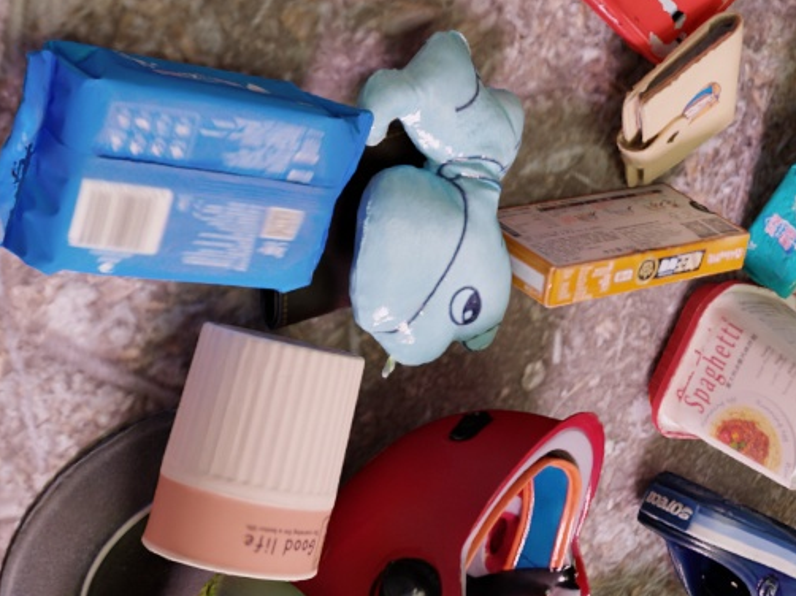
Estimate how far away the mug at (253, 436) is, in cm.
70.4
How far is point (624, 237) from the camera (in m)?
0.809
